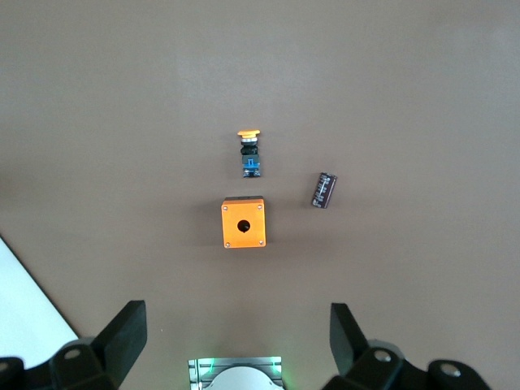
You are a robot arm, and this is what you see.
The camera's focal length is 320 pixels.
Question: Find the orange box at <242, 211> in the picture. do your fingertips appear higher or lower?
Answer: lower

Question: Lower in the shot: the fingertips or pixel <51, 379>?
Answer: pixel <51, 379>

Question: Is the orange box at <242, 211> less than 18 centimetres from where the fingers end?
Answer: no

